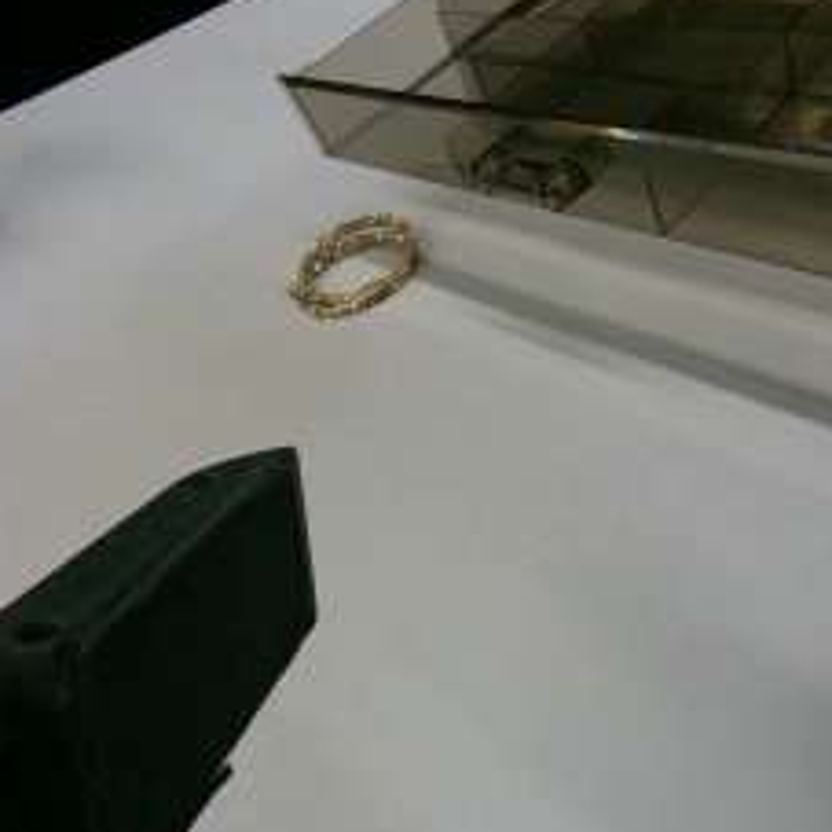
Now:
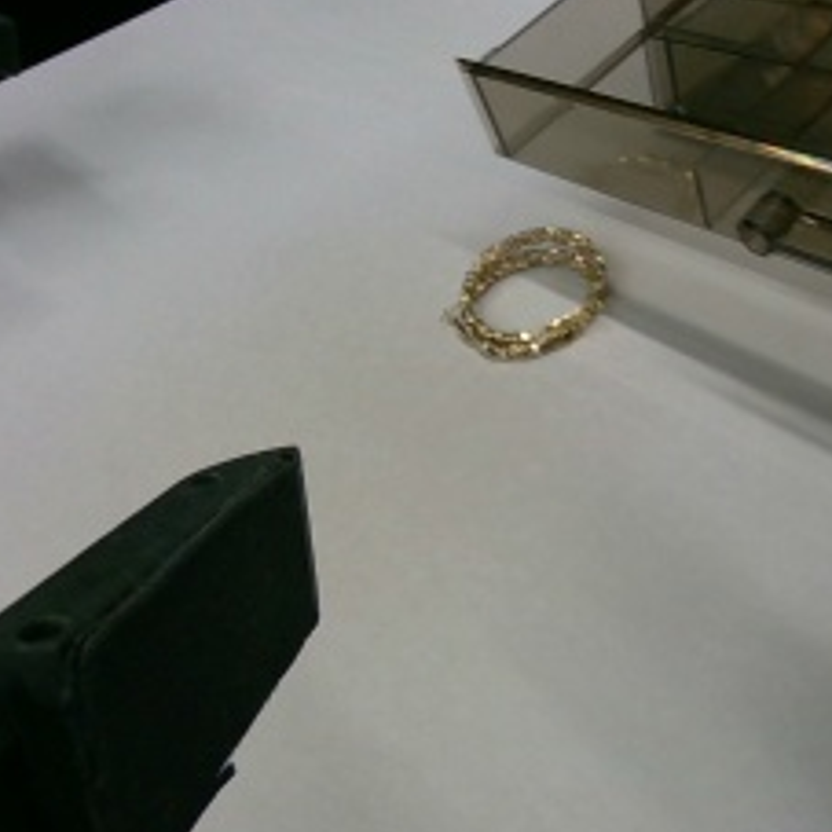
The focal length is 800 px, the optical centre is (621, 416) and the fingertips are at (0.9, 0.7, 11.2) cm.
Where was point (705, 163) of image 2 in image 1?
[456, 133]
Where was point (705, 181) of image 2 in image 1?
[456, 147]
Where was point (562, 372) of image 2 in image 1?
[374, 322]
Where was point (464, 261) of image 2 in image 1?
[304, 247]
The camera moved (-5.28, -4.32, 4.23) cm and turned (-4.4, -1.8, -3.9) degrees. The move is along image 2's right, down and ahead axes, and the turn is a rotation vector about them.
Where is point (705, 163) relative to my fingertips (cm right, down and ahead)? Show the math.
Match in image 1: (456, 133)
Lens distortion: small
Without the rotation = (456, 133) rotated by (4.4, 1.8, 3.9) degrees = (499, 54)
Disparity in x = 499 - 705 = -206 px
Pixels from centre = 499 - 621 = -122 px
Depth = (focal length * move right - pixels from centre * move ahead) / disparity = (800 * (-5.28) - (-122) * 4.23) / (-206) = (-4224 - (-516.06)) / (-206) = -3707.94 / (-206) = 18.0 cm
Right of the camera = (x - centre x) * depth / focal length = (705 - 621) * 18.0 / 800 = 1.9 cm
Down from the camera = (y - centre y) * depth / focal length = (163 - 416) * 18.0 / 800 = -5.7 cm
Offset = (right, down, depth) - fingertips = (1.9, -5.7, 18.0) - (0.9, 0.7, 11.2) = (1.0, -6.4, 6.8) cm
Would the fingertips close on that exact spot? no
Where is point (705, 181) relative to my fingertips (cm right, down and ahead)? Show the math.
Match in image 1: (456, 147)
Lens distortion: small
Without the rotation = (456, 147) rotated by (4.4, 1.8, 3.9) degrees = (499, 68)
Disparity in x = 499 - 705 = -206 px
Pixels from centre = 499 - 621 = -122 px
Depth = (focal length * move right - pixels from centre * move ahead) / disparity = (800 * (-5.28) - (-122) * 4.23) / (-206) = (-4224 - (-516.06)) / (-206) = -3707.94 / (-206) = 18.0 cm
Right of the camera = (x - centre x) * depth / focal length = (705 - 621) * 18.0 / 800 = 1.9 cm
Down from the camera = (y - centre y) * depth / focal length = (181 - 416) * 18.0 / 800 = -5.3 cm
Offset = (right, down, depth) - fingertips = (1.9, -5.3, 18.0) - (0.9, 0.7, 11.2) = (1.0, -6.0, 6.8) cm
Would the fingertips close on that exact spot? no
